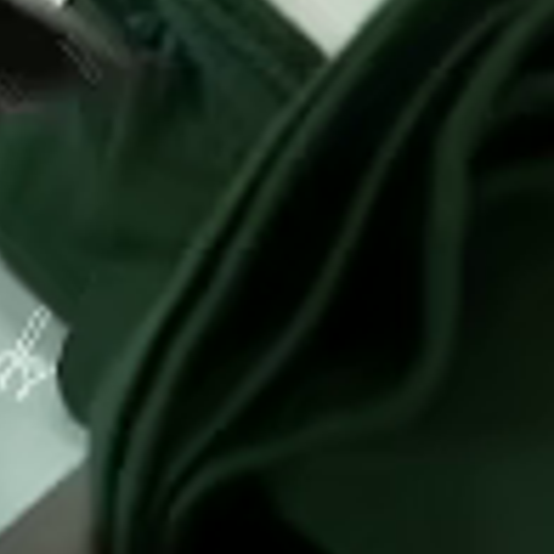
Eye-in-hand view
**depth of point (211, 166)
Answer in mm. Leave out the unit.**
509

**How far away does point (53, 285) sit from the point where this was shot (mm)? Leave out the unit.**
544

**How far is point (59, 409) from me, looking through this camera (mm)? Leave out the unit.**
555

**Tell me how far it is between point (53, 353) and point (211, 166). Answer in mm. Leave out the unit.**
116

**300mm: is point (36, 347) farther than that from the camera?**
yes

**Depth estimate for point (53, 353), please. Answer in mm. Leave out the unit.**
558

